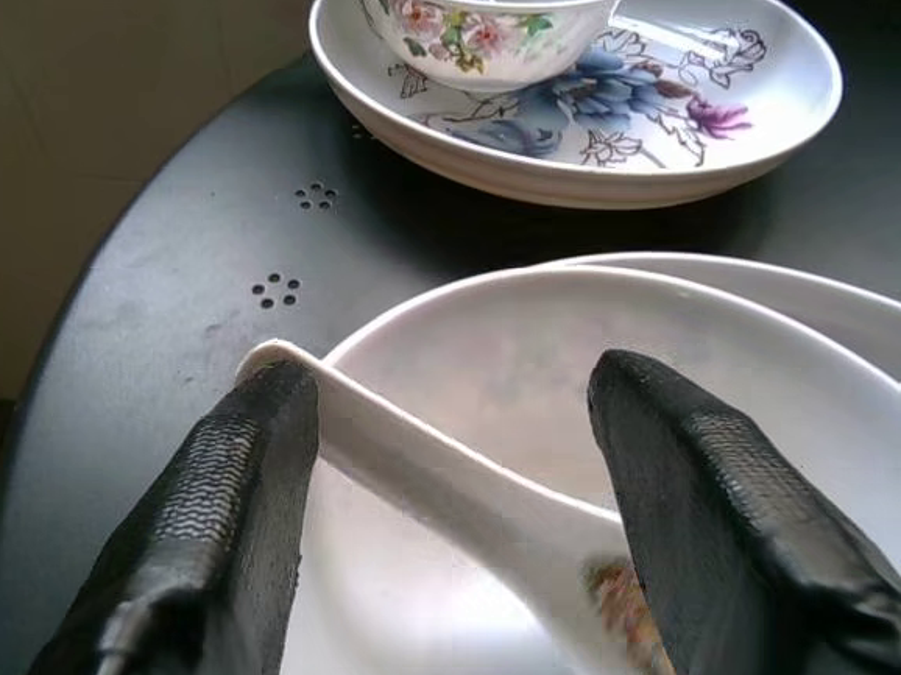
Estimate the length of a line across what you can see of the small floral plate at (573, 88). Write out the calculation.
Actual size ≈ 19.0 cm
Edge pixels: (336, 91), (841, 86)
Apparent size = √((841 − 336)² + (91 − 86)²) = 505 px
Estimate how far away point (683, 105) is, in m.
0.284
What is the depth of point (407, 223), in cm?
23.3
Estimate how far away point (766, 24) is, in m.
0.287
